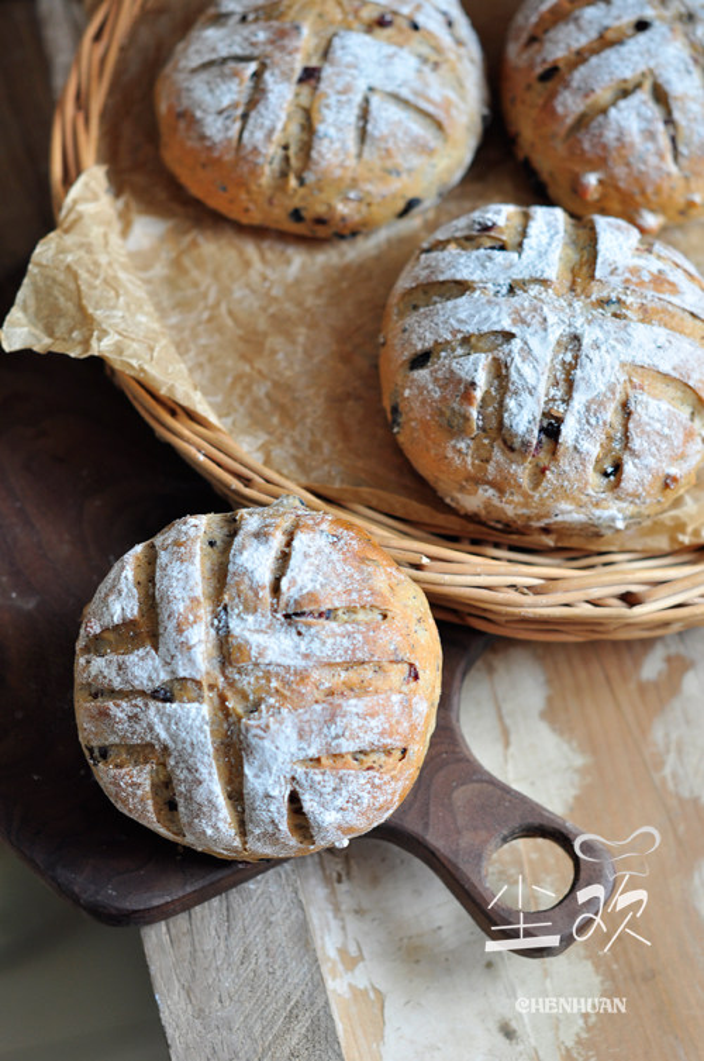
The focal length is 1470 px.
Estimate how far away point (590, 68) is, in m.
0.573
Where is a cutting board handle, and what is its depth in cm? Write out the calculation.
Position in the image: (486, 824)
Opposite edges: (441, 624), (551, 954)
Span in pixels = √((551 − 441)² + (954 − 624)²) = 348 px
Actual span ≈ 12.0 cm
Depth = focal length × actual span / span in pixels = 1470 × 12.0 / 348 = 50.7 cm
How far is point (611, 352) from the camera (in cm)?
51.4
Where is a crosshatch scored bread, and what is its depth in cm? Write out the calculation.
Position in the image: (256, 681)
Opposite edges: (76, 703), (440, 661)
Span in pixels = √((440 − 76)² + (703 − 661)²) = 366 px
Actual span ≈ 11.7 cm
Depth = focal length × actual span / span in pixels = 1470 × 11.7 / 366 = 47.0 cm
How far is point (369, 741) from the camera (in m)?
0.468
